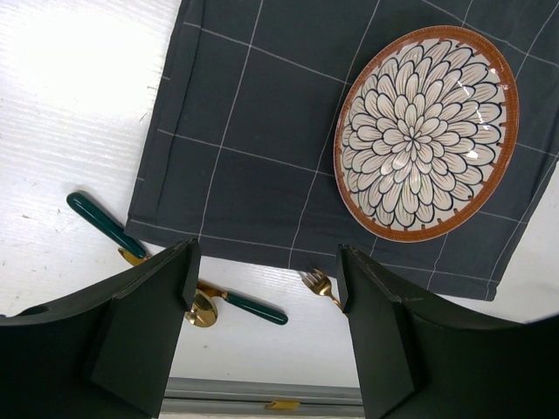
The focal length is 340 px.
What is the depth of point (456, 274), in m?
0.443
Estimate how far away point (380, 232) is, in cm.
34.9
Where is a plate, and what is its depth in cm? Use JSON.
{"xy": [428, 127], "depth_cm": 35.6}
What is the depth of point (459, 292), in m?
0.455
